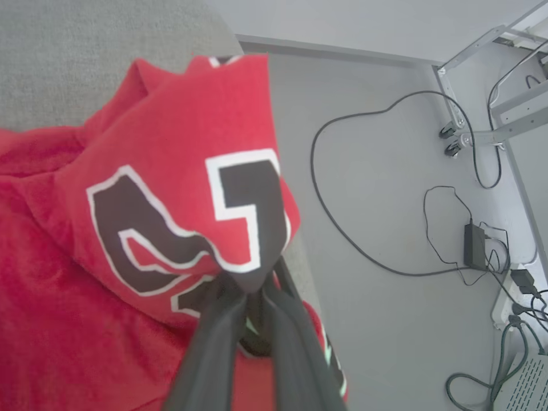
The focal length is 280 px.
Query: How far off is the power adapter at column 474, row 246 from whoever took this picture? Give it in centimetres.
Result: 81.6 cm
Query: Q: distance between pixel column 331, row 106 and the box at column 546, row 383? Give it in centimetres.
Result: 84.1 cm
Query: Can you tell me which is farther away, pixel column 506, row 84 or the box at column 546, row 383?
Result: pixel column 506, row 84
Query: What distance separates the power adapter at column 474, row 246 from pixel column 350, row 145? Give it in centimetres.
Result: 44.3 cm
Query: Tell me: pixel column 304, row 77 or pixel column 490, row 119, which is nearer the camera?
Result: pixel column 304, row 77
